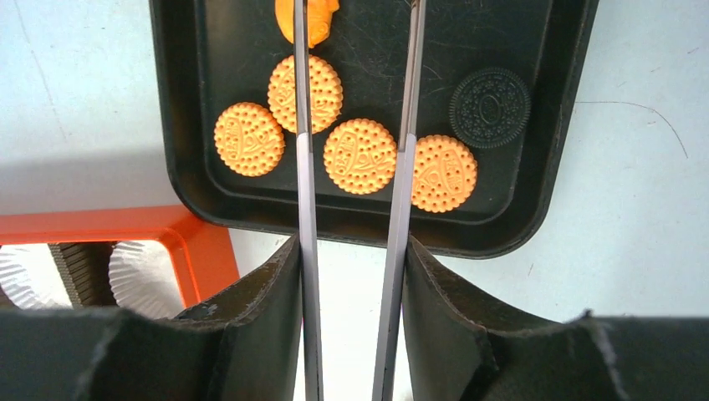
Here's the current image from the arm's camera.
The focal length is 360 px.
<question>The orange box at pixel [196, 238] to the right of the gripper?</question>
<answer>No.</answer>
<question>If the robot picked up the dark round cookie at pixel [489, 107], would it need to carry it left or right to reach the orange box at pixel [196, 238]?</question>
<answer>Left.</answer>
<question>Is the black tray at pixel [217, 50] at a distance of more than 3 inches from the gripper's fingertips, in a straight line?</question>
<answer>Yes.</answer>
<question>In the photo, compared with the black tray at pixel [217, 50], is the orange box at pixel [196, 238] down or up?</question>
<answer>Down.</answer>
<question>Image question: is the orange box at pixel [196, 238] up or down from the dark round cookie at pixel [489, 107]?</question>
<answer>Down.</answer>
<question>Say the robot moves its gripper 1.2 inches forward in the direction it's pointing. Would the fingertips end up past where they'd be level with the orange box at pixel [196, 238]?</question>
<answer>No.</answer>
